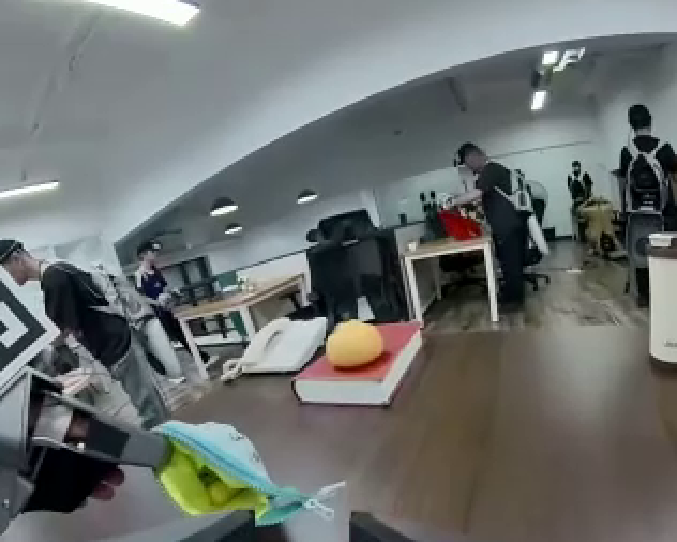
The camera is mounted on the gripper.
(1) What depth does the camera see point (x=256, y=322) at (metres)?
Solution: 2.96 metres.
(2) Report the point-to-point distance between point (x=69, y=176) and point (x=515, y=103). [metres]
Solution: 7.29 metres.
(3) Point (x=69, y=176) or point (x=515, y=103), farther from camera?
Solution: Point (x=515, y=103).
(4) Who's closer to the camera, point (x=551, y=219) or point (x=345, y=228)?
Solution: Point (x=345, y=228).
(5) Please tell me the depth of point (x=24, y=485) as seen from the camera. [metres]
Solution: 0.11 metres.
(6) Check whether the distance from the camera to point (x=260, y=144) is below 1.4 metres.
Solution: No.
(7) Say how far point (x=345, y=228) is from point (x=256, y=322). [metres]
Solution: 1.52 metres.
(8) Point (x=24, y=485) from point (x=260, y=144), distance (metres)?
Solution: 3.66 metres.
